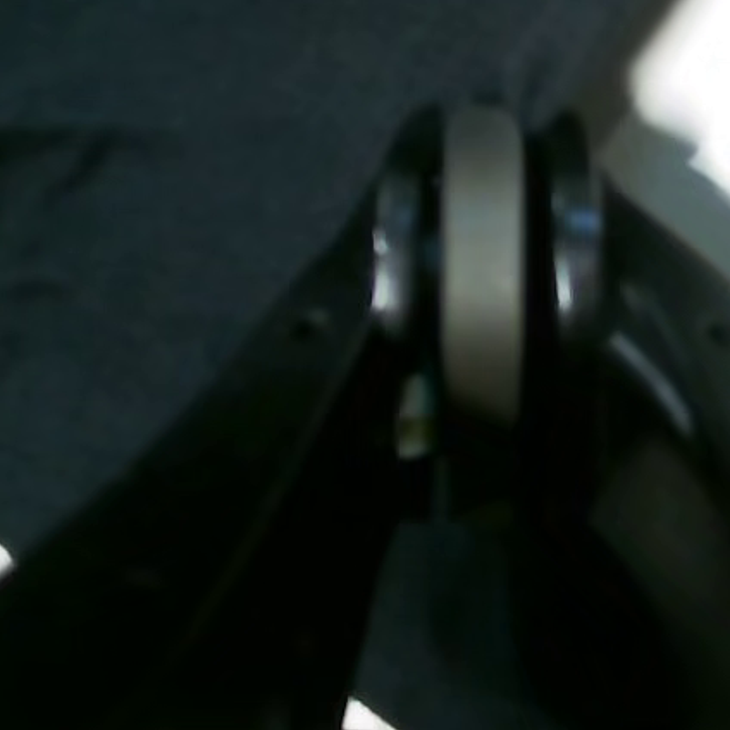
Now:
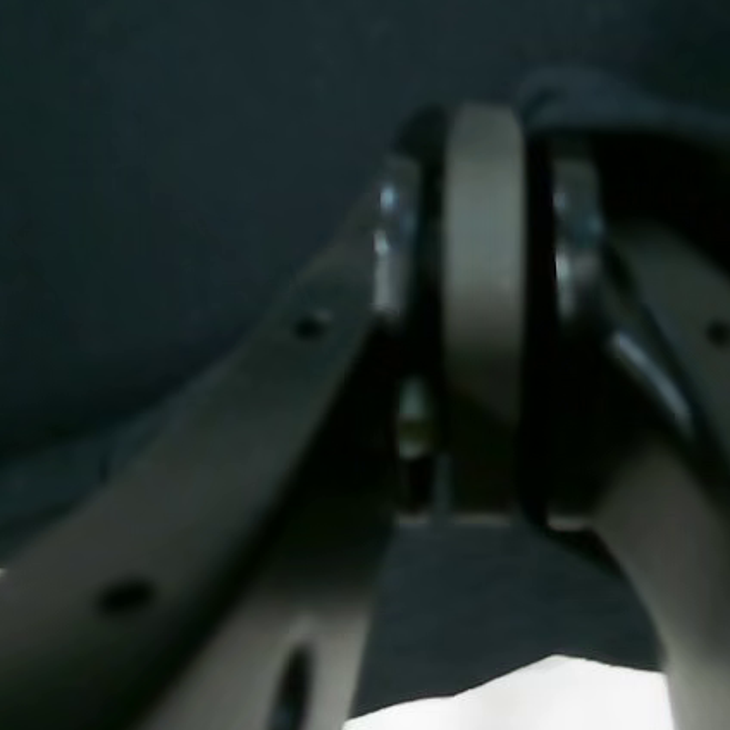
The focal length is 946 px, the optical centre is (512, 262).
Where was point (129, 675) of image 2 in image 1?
on the gripper
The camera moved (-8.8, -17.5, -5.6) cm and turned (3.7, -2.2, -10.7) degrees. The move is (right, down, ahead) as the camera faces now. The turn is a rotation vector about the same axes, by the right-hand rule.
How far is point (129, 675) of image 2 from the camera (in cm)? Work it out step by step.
Match in image 1: it moves with the camera, so can't triangulate
Depth by eye ≈ 5.1 cm
